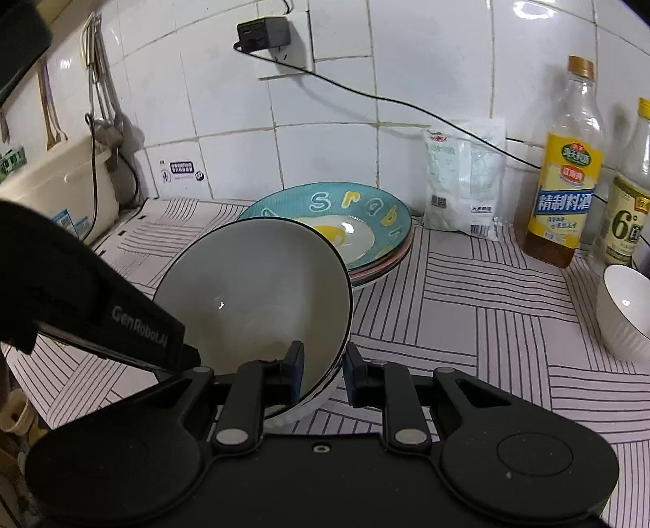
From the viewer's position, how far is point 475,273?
302 mm

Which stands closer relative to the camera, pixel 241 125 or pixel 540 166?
pixel 540 166

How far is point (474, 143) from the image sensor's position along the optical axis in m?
0.295

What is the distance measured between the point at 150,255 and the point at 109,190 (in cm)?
24.9

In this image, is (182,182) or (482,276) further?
(182,182)

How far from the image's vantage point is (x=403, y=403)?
7.0 centimetres

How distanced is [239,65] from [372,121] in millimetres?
211

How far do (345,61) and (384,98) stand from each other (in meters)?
0.069

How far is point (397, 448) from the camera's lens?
5.3 cm

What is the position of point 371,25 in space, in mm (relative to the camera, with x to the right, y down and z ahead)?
(62, -308, 264)

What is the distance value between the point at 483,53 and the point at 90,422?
0.435m

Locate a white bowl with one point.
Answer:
(626,313)

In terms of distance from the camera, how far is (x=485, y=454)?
0.046 metres

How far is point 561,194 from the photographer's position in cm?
25.1

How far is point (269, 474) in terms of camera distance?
1.84 inches

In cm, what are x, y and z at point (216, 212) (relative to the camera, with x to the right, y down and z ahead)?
(-17.2, -11.4, 47.1)

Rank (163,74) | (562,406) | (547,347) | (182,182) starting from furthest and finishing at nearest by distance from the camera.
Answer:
(182,182)
(163,74)
(547,347)
(562,406)

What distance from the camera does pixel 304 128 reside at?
1.278ft
